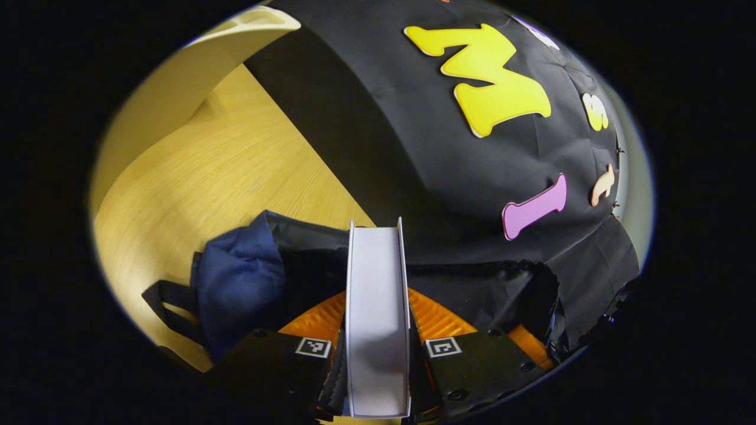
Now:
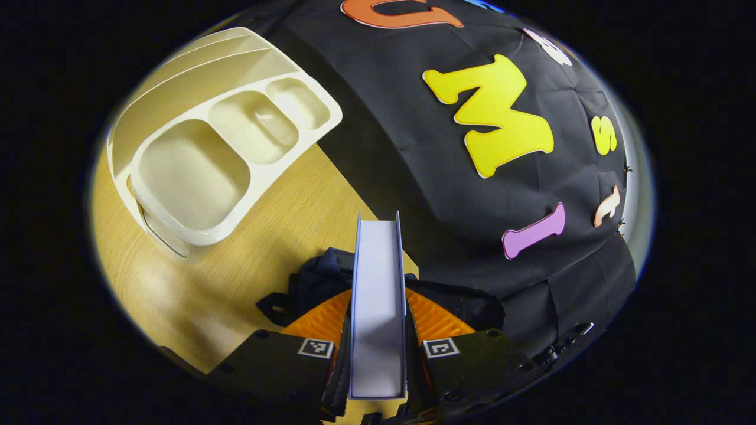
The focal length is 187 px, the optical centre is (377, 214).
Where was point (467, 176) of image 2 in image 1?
[459, 133]
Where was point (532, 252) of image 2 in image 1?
[531, 234]
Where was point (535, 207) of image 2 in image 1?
[536, 177]
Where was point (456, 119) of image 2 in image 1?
[443, 70]
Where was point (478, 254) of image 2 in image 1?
[476, 234]
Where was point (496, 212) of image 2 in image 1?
[495, 180]
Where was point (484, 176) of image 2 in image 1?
[479, 134]
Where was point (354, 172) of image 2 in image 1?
[317, 130]
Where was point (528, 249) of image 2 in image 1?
[529, 229]
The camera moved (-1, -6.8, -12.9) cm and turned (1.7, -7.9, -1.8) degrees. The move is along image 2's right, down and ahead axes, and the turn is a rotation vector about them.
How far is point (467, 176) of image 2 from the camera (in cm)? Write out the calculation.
Same point in image 1: (459, 133)
Lens distortion: too large to triangulate
Depth ~ 45.4 cm
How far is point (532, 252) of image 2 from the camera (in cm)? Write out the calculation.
Same point in image 1: (531, 234)
Lens distortion: too large to triangulate
Depth ~ 49.8 cm
